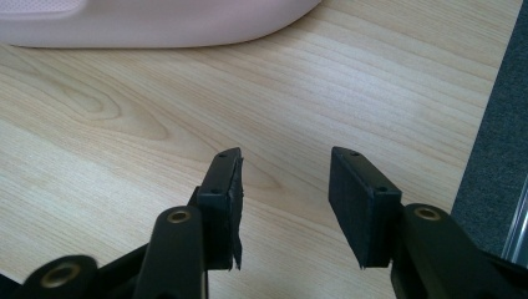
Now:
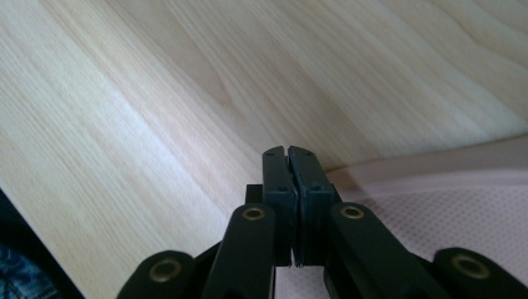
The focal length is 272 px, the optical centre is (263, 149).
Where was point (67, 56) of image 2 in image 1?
out of view
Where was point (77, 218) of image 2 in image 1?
out of view
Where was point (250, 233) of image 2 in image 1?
on the gripper
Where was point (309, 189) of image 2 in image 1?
on the gripper
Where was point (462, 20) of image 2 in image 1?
out of view
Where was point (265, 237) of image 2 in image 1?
on the gripper
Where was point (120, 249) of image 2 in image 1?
out of view
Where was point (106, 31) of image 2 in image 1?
out of view
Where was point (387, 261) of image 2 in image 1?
on the gripper
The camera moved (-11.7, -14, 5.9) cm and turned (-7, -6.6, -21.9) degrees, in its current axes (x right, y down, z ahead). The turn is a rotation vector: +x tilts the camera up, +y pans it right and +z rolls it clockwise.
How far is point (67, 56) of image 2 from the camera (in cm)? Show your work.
Match in image 1: out of view, so can't triangulate
Depth by eye: about 14.6 cm
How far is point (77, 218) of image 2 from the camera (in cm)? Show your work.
Match in image 1: out of view, so can't triangulate
Depth by eye: about 14.0 cm
